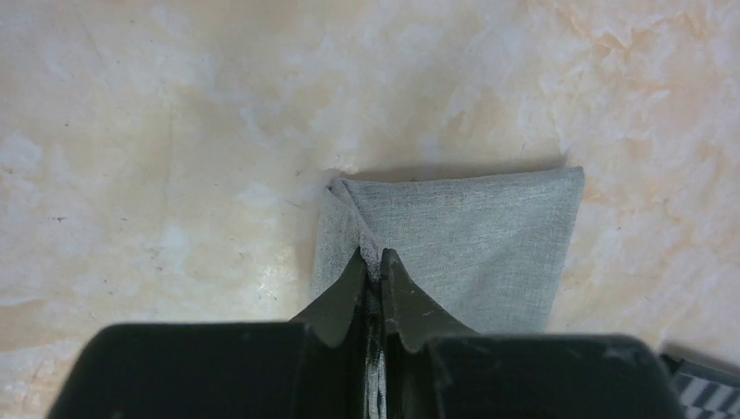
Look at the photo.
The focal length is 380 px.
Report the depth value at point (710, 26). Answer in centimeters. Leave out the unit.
24.2
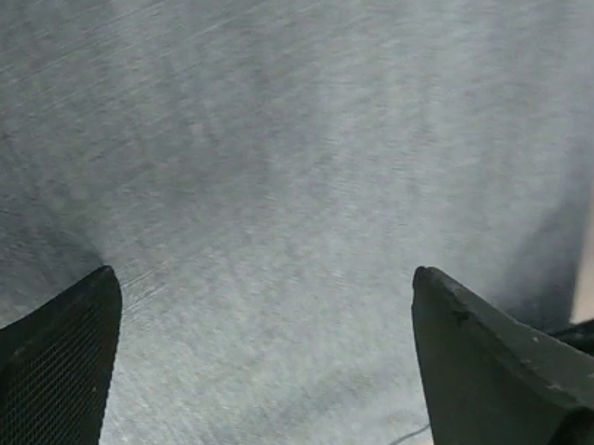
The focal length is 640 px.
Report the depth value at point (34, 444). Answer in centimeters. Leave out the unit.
9.4
